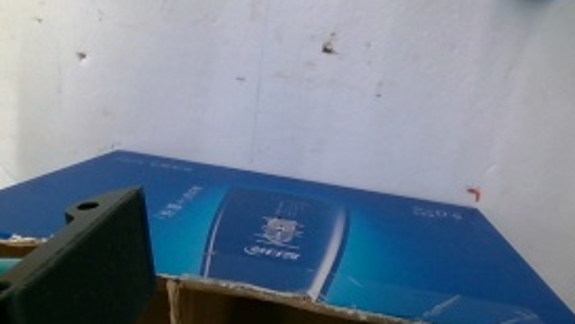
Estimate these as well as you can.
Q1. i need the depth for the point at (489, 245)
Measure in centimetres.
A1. 22.6 centimetres

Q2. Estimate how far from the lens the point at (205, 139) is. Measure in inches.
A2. 12.1 inches

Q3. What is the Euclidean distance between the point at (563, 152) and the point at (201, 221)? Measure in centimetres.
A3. 23.9 centimetres

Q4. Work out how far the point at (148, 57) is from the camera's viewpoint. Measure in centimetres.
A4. 30.1 centimetres

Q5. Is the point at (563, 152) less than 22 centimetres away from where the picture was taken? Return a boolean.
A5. false

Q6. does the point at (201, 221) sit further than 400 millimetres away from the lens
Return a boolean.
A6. false

